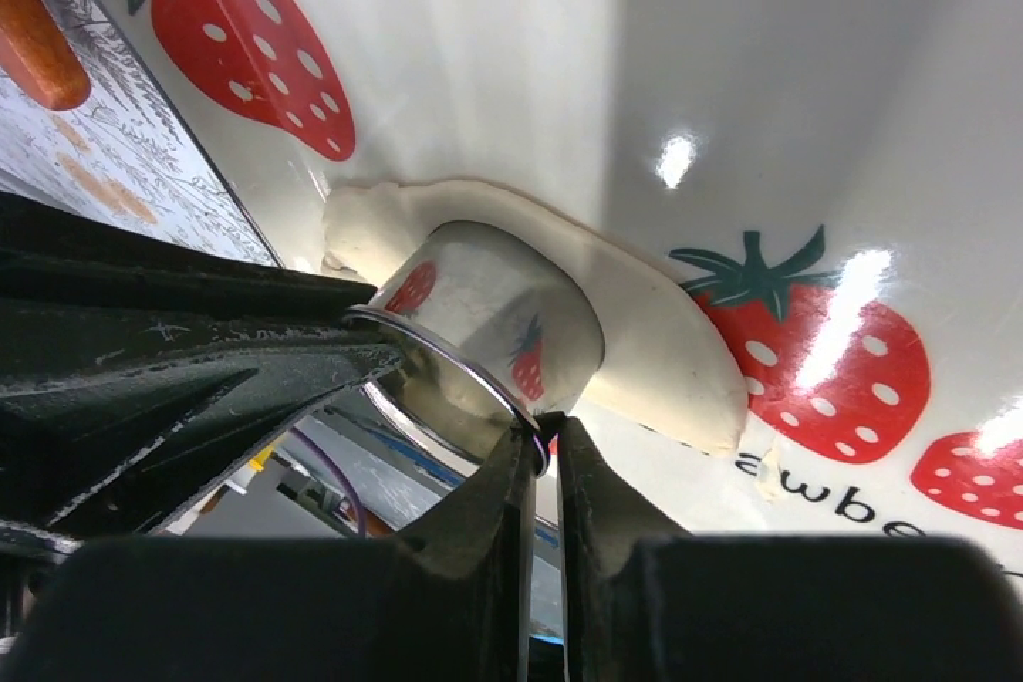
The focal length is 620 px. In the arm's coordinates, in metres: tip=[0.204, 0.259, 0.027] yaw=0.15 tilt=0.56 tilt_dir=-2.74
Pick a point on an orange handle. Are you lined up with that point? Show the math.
Orange handle: pixel (16, 29)
Where the gripper would land: (586, 365)
Offset right in the image ≈ -0.178 m
Offset up in the image ≈ 0.041 m
Image right, in the arm's axes = (cos(yaw), sin(yaw)) = (cos(0.15), sin(0.15)) = (0.989, 0.149)
Image up, in the arm's axes = (-sin(yaw), cos(yaw)) = (-0.149, 0.989)
Move = offset right × image right + offset up × image up = -0.178 × (0.989, 0.149) + 0.041 × (-0.149, 0.989) = (-0.182, 0.014) m
Goal = tip + move = (0.204, 0.259) + (-0.182, 0.014) = (0.022, 0.273) m
Distance to move = √((-0.182)² + 0.014²) = 0.183 m
Lined up (within 0.02 m)? 0.183 ≥ 0.02, so no
